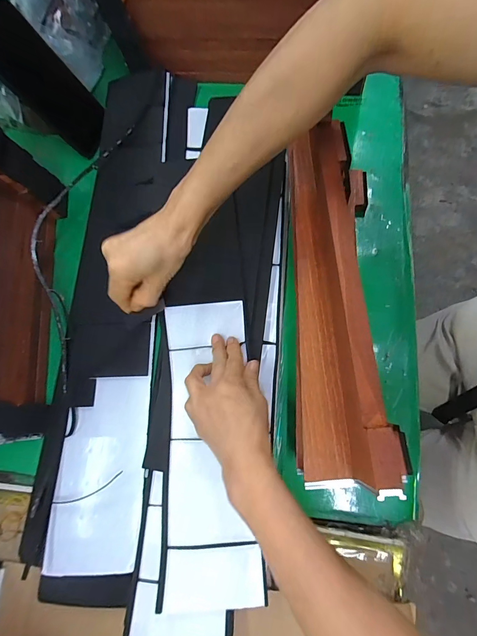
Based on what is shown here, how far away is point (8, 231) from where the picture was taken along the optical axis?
0.420 m

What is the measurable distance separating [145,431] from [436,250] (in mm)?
1106

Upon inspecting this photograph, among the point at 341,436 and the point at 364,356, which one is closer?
the point at 364,356

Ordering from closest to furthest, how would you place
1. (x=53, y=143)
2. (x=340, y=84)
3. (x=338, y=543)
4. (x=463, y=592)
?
(x=340, y=84) → (x=338, y=543) → (x=53, y=143) → (x=463, y=592)

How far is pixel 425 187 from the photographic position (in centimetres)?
111.4

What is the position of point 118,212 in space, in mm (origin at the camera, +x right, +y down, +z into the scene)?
(-163, -144, 454)

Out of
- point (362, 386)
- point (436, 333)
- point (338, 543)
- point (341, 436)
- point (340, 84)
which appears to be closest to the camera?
point (362, 386)

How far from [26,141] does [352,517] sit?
2.289ft

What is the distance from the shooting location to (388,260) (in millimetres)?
384

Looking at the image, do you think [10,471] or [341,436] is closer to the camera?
[341,436]

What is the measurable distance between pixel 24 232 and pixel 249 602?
0.494 metres

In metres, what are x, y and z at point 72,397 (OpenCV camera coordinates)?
(-0.189, 0.093, 0.375)

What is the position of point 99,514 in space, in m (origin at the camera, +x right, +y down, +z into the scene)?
(-0.142, 0.203, 0.333)

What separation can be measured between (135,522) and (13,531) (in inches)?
6.02

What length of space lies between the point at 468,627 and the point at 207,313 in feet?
3.537

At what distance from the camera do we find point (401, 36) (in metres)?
0.188

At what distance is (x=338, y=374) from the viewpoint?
26.8cm

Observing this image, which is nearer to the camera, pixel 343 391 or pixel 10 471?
pixel 343 391

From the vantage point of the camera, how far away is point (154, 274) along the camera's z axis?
29.9 cm

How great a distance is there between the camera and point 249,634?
301mm

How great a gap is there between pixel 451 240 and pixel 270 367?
1036 mm

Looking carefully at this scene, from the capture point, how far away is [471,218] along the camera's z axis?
3.506 ft

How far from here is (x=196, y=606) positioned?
29.0 cm
